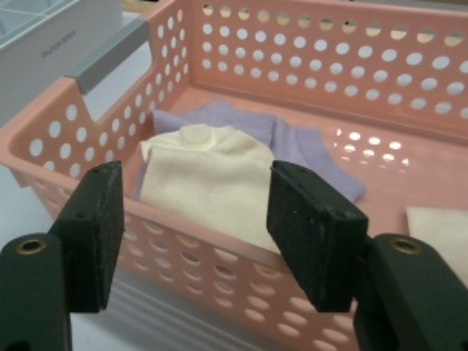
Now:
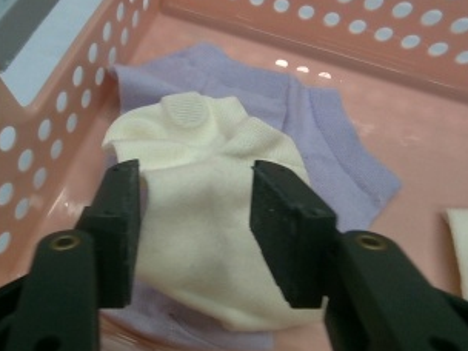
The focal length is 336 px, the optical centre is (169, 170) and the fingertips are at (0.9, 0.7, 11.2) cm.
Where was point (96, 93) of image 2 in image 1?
[139, 128]
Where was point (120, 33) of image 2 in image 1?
[158, 92]
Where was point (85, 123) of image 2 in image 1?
[130, 147]
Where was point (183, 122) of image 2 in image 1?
[193, 139]
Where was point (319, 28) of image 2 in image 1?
[303, 90]
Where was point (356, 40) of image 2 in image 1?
[333, 97]
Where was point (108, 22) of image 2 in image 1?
[149, 83]
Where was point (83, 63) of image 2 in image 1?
[131, 105]
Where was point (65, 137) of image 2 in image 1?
[115, 150]
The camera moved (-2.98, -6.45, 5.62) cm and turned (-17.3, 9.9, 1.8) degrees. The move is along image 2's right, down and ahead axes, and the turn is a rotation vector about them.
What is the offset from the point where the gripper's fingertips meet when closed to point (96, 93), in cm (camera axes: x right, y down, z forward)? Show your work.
Same point in image 1: (139, 128)
Lens distortion: small
Without the rotation = (139, 128) rotated by (17.3, -9.9, -1.8) degrees = (70, 16)
Shift in y = 16 − 93 = -77 px
Pixels from centre = 16 − 170 = -154 px
Depth = (focal length × move down − pixels from centre × move ahead) ÷ shift = (336 × (-6.45) − (-154) × 5.62) ÷ (-77) = (-2167.2 − (-865.48)) ÷ (-77) = -1301.72 ÷ (-77) = 16.9 cm
Right of the camera = (x − centre x) × depth ÷ focal length = (96 − 169) × 16.9 ÷ 336 = -3.7 cm
Down from the camera = (y − centre y) × depth ÷ focal length = (93 − 170) × 16.9 ÷ 336 = -3.9 cm
Offset = (right, down, depth) − fingertips = (-3.7, -3.9, 16.9) − (0.9, 0.7, 11.2) = (-4.6, -4.6, 5.7) cm
Between the fingers? no
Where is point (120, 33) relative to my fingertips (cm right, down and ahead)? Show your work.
Same point in image 1: (158, 92)
Lens distortion: small
Without the rotation = (158, 92) rotated by (17.3, -9.9, -1.8) degrees = (88, -29)
Shift in y = -29 − 33 = -62 px
Pixels from centre = -29 − 170 = -199 px
Depth = (focal length × move down − pixels from centre × move ahead) ÷ shift = (336 × (-6.45) − (-199) × 5.62) ÷ (-62) = (-2167.2 − (-1118.38)) ÷ (-62) = -1048.82 ÷ (-62) = 16.9 cm
Right of the camera = (x − centre x) × depth ÷ focal length = (120 − 169) × 16.9 ÷ 336 = -2.5 cm
Down from the camera = (y − centre y) × depth ÷ focal length = (33 − 170) × 16.9 ÷ 336 = -6.9 cm
Offset = (right, down, depth) − fingertips = (-2.5, -6.9, 16.9) − (0.9, 0.7, 11.2) = (-3.4, -7.6, 5.7) cm
Between the fingers? no
